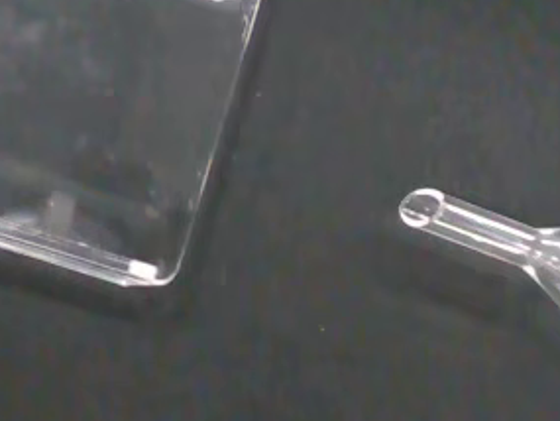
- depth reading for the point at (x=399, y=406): 31.5 centimeters
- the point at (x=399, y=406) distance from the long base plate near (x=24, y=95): 12.9 centimeters
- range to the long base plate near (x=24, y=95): 32.1 centimeters
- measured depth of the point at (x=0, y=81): 32.0 centimeters
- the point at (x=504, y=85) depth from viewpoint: 35.4 centimeters
